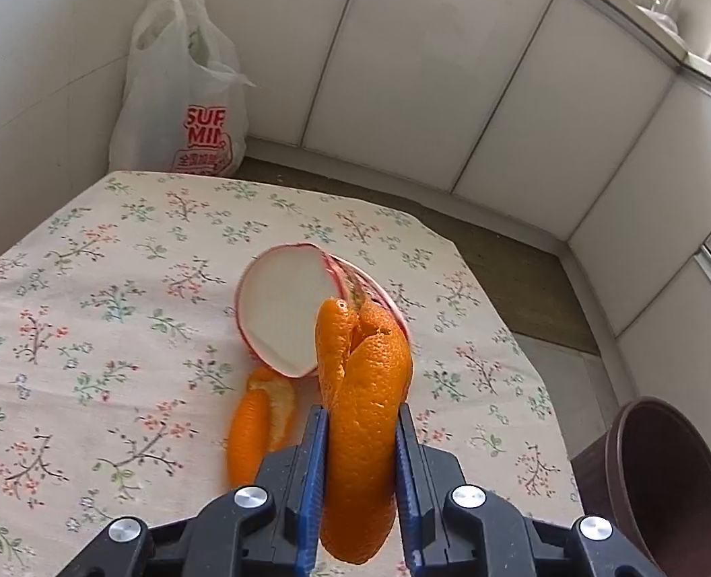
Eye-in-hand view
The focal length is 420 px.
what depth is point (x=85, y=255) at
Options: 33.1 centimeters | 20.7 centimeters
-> 33.1 centimeters
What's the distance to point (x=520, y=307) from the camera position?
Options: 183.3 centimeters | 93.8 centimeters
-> 93.8 centimeters
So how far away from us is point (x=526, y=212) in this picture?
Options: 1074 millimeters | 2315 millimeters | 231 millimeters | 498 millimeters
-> 1074 millimeters
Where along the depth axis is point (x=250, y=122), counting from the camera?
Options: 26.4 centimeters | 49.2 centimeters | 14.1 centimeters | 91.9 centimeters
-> 91.9 centimeters
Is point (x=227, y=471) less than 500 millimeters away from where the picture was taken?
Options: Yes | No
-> Yes
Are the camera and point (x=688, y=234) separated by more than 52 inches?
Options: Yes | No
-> No
